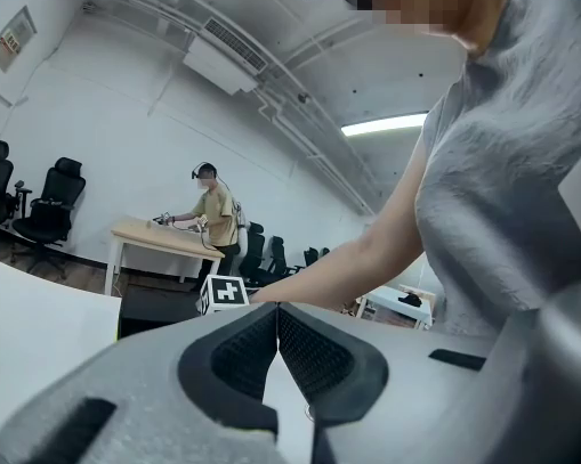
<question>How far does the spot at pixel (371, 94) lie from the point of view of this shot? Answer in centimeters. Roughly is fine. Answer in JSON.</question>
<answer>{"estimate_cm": 206}</answer>
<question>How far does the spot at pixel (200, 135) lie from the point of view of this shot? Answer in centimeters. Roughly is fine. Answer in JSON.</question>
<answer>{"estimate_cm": 189}</answer>
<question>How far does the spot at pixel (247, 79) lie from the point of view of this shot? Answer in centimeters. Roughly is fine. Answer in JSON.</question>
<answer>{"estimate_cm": 158}</answer>
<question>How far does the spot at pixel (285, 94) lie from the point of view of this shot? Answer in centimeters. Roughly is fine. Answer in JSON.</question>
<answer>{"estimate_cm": 210}</answer>
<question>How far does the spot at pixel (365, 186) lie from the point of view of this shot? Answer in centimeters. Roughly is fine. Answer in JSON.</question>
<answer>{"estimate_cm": 499}</answer>
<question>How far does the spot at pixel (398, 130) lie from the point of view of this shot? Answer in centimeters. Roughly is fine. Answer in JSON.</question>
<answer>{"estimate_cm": 262}</answer>
